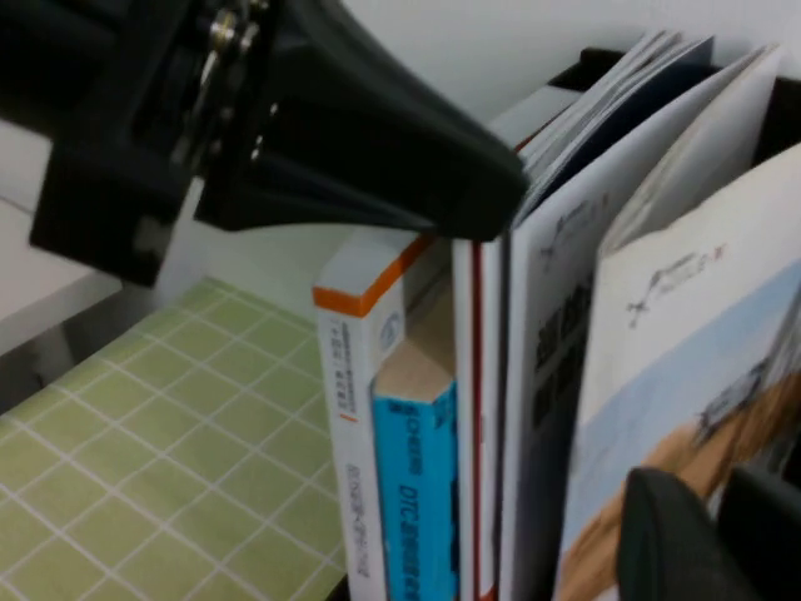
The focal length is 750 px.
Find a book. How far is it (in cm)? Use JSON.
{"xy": [416, 381], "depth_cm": 23.2}
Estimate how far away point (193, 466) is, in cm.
50.0
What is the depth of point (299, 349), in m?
0.590
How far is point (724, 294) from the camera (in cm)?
25.7
